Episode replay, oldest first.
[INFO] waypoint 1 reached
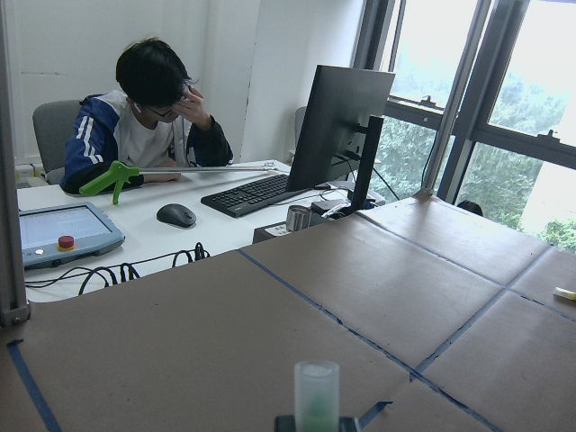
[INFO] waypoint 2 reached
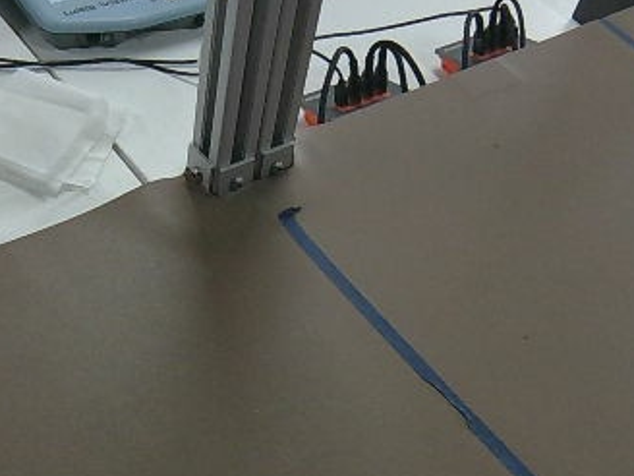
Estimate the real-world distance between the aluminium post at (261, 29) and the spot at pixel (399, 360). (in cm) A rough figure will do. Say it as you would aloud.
Twenty centimetres
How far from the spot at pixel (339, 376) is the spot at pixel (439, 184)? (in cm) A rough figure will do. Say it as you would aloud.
Nineteen centimetres
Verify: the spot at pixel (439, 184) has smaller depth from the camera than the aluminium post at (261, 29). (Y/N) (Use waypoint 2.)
N
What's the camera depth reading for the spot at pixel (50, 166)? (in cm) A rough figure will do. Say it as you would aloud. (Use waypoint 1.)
One hundred fifty-six centimetres
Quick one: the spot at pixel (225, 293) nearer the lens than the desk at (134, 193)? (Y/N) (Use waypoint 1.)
Y
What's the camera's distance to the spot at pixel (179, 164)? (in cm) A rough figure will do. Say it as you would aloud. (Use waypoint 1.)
One hundred fifty centimetres
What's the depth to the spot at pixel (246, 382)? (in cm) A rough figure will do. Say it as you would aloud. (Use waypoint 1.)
Fifty-two centimetres
